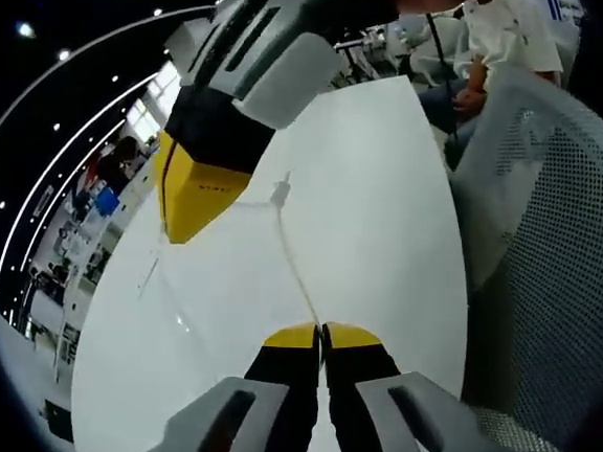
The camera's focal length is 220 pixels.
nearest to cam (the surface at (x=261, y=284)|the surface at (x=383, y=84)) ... The surface at (x=261, y=284).
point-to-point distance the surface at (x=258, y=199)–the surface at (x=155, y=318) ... 30 cm.
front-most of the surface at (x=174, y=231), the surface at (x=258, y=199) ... The surface at (x=174, y=231).
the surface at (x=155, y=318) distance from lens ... 32 cm.
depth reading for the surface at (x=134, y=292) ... 42 cm.
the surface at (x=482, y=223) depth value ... 17 cm.
